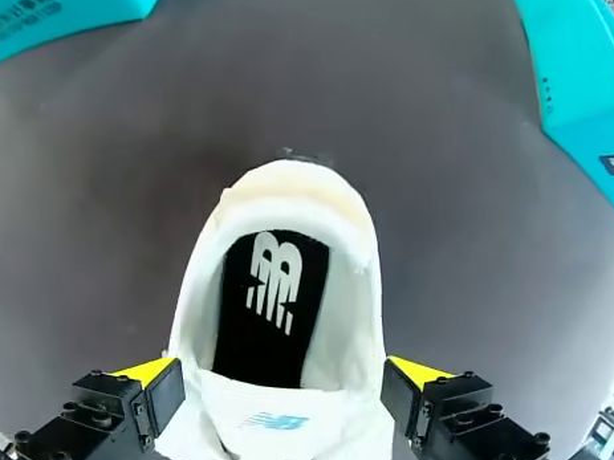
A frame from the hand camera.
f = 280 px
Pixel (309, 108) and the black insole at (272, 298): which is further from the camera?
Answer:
pixel (309, 108)
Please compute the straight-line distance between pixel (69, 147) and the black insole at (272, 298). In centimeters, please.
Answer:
22.0 cm
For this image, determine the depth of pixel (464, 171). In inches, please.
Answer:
8.0 in
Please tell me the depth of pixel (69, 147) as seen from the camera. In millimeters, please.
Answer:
171 mm
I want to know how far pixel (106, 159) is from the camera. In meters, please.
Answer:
0.177 m
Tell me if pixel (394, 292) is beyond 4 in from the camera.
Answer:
yes
